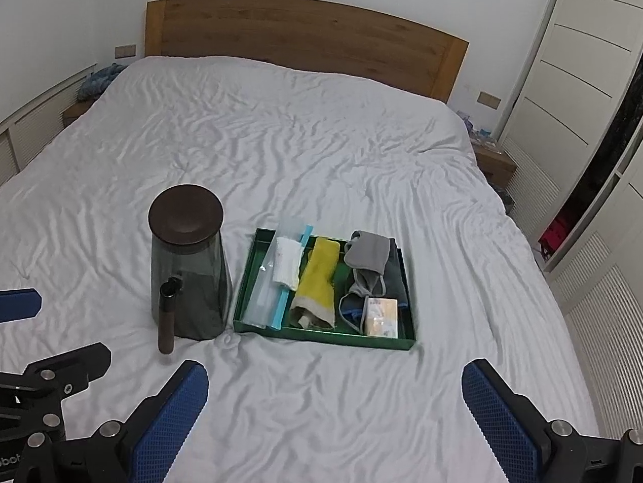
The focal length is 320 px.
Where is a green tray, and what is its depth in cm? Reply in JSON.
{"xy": [342, 334], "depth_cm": 47.1}
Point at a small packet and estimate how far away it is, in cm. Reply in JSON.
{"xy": [381, 311], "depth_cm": 50.5}
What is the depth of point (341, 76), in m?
1.26
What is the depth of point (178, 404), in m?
0.08
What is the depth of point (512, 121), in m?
1.65
